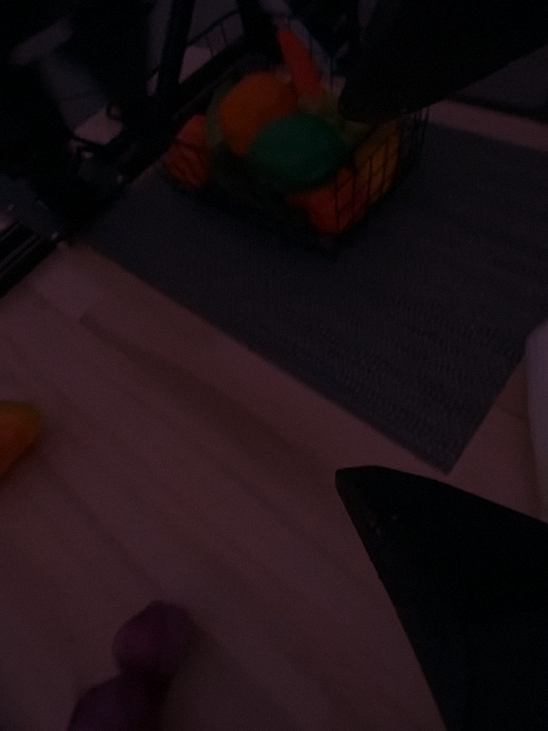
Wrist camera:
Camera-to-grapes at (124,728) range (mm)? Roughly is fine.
approximately 280 mm
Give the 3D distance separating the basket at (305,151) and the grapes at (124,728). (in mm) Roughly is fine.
approximately 401 mm
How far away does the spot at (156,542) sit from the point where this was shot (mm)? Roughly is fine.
approximately 389 mm
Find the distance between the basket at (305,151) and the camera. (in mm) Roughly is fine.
approximately 390 mm
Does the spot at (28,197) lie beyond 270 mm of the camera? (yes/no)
yes
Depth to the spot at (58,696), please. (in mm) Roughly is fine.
approximately 351 mm
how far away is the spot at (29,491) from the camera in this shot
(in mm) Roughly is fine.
approximately 437 mm
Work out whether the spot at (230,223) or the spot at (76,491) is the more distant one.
the spot at (230,223)
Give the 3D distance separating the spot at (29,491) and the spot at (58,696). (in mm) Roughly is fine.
approximately 159 mm
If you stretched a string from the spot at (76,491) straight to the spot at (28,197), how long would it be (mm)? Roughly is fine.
approximately 381 mm
